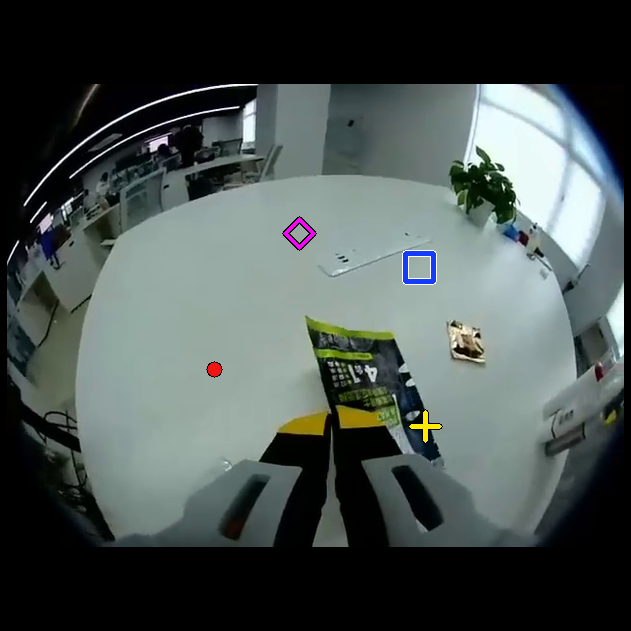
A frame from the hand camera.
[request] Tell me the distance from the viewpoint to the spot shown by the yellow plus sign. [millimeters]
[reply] 151 millimeters.
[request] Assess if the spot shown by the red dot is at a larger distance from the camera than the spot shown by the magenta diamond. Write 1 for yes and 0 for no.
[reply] 0
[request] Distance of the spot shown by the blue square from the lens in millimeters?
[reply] 325 millimeters.
